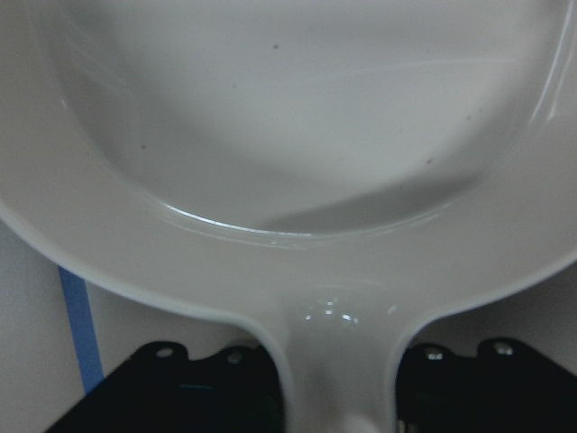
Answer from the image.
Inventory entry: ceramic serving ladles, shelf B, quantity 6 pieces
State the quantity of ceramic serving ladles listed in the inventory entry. 6 pieces
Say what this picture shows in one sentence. A close-up of a glossy white spoon-shaped dish with a short handle, with dark gripper parts on either side of the handle.
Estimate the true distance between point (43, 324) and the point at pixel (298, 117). Roughly 0.138m.
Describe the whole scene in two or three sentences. A shiny white, rounded dish with a few small dark specks fills most of the view, narrowing to a handle at the bottom. Black gripper parts with round metallic spots sit on both sides of the handle. The pale surface below has a blue stripe on the left, and the lighting is dim.
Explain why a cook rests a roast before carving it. Resting lets the juices settle so that less liquid runs out when the meat is cut.
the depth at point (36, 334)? Roughly 0.178m.
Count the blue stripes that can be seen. One blue stripe
